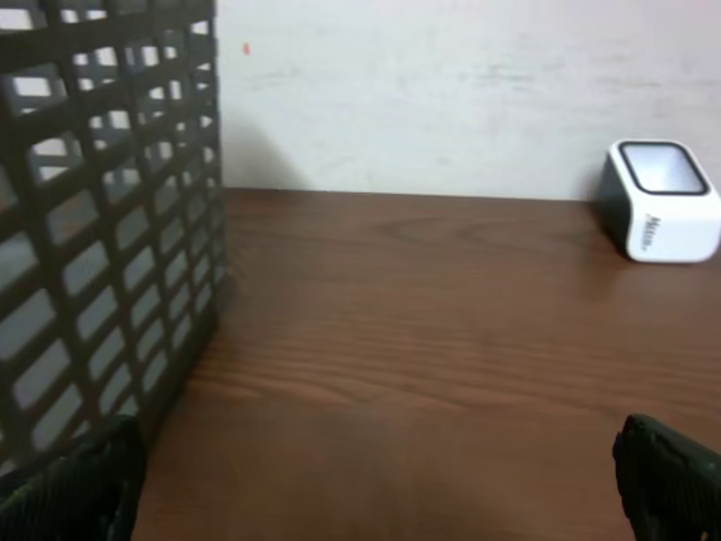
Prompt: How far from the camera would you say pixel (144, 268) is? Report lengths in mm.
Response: 249 mm.

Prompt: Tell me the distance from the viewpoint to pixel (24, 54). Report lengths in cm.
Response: 15.7 cm.

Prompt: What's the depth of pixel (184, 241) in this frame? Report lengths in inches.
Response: 11.6 in.

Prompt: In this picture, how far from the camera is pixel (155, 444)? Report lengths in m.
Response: 0.302 m.

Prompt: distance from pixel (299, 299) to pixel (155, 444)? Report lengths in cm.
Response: 16.8 cm.

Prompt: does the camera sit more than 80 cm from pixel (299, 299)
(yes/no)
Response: No.

